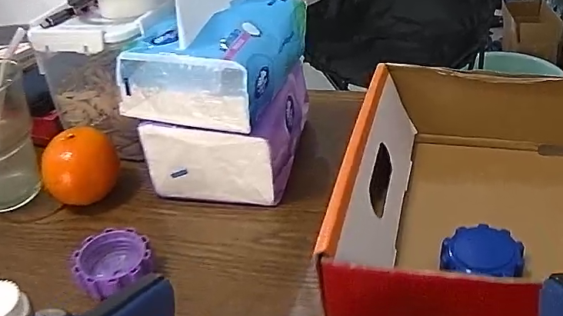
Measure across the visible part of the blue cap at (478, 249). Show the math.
Actual span ≈ 5.4 cm
Opposite edges: (440, 246), (525, 253)
Apparent span = √((525 − 440)² + (253 − 246)²) = 85 px
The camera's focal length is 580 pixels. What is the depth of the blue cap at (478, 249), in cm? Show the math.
Distance = focal length × actual span ÷ apparent span = 580 × 5.4 ÷ 85 = 36.8 cm
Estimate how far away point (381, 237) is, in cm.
35.5
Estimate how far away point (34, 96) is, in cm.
47.3
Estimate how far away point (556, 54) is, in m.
2.165
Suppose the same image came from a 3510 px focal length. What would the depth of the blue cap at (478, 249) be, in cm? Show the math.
Distance = focal length × actual span ÷ apparent span = 3510 × 5.4 ÷ 85 = 223.0 cm
